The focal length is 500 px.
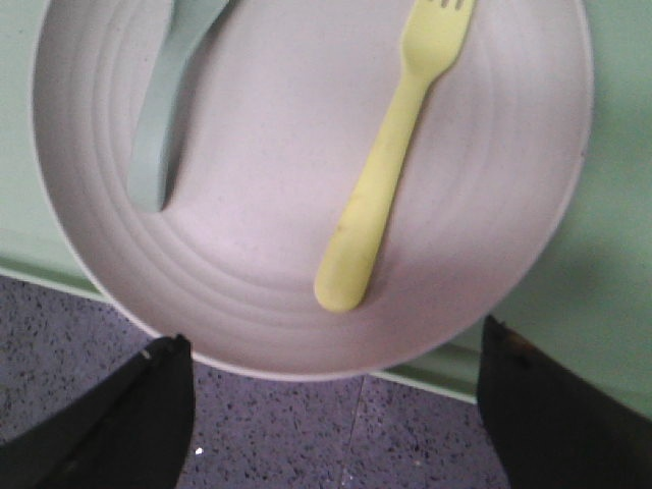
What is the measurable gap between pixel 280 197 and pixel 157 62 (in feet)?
0.26

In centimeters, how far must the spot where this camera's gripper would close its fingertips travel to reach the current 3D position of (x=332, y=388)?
12.2

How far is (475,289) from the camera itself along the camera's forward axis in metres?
0.20

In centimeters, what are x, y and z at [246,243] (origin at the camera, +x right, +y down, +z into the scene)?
(-3.6, 0.5, 23.3)

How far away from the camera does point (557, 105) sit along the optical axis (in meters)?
0.20

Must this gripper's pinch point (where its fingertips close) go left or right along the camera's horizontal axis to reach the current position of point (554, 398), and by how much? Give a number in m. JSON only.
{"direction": "right", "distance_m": 0.035}

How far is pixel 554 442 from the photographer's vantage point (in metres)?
0.08

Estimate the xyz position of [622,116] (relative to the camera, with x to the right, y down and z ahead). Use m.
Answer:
(0.128, -0.050, 0.217)

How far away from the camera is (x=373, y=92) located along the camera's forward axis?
227 millimetres

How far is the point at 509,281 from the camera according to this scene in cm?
19.4

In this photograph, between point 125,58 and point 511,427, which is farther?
point 125,58

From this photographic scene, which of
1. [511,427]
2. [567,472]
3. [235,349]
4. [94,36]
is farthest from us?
[94,36]

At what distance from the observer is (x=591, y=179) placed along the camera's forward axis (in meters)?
0.22

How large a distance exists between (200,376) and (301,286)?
6.4 cm

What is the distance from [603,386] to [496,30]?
0.16 m

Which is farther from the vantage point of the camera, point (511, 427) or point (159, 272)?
point (159, 272)

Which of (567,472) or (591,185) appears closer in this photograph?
(567,472)

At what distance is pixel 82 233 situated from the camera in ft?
0.70

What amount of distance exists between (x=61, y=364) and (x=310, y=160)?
0.15 m

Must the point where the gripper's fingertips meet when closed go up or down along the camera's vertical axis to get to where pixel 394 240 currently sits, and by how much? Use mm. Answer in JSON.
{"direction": "up", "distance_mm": 28}

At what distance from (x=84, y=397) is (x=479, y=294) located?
15.1 cm

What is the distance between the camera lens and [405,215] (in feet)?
0.74

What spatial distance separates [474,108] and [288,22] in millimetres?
93

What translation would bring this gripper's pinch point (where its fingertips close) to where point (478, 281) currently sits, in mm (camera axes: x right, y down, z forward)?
(59, -12, 85)

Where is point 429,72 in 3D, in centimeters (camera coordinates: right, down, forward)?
(4.6, -6.9, 21.6)

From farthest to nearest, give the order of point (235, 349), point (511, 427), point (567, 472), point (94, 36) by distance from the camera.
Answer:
point (94, 36) → point (235, 349) → point (511, 427) → point (567, 472)

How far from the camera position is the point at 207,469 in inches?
9.30
